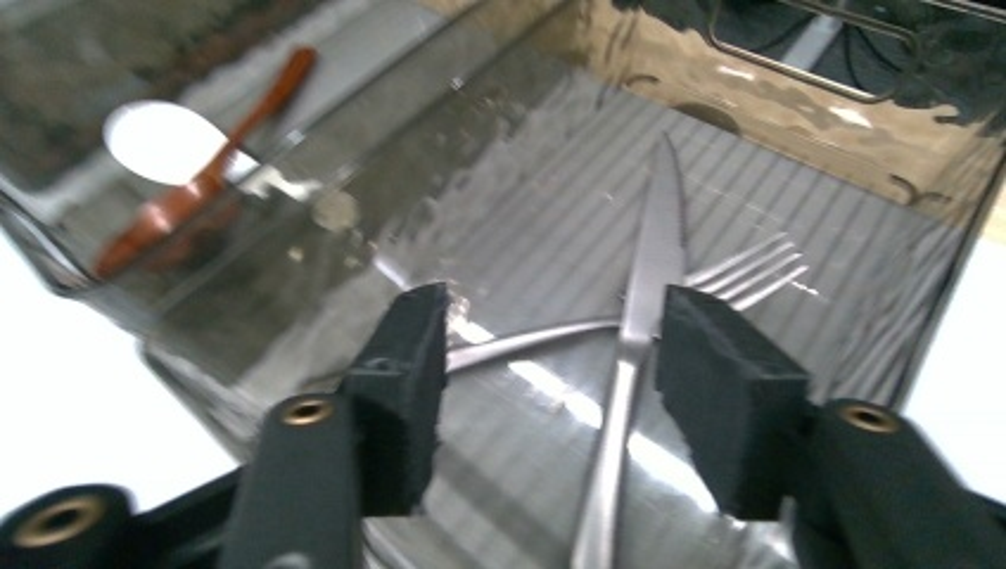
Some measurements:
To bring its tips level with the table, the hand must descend 9.0 cm.
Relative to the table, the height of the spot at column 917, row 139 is 2.2 cm.
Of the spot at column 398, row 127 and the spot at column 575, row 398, the spot at column 398, row 127 is higher.
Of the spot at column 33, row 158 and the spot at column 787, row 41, the spot at column 33, row 158 is lower.
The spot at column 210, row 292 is 4.8 cm above the table.
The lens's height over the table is 19.0 cm.
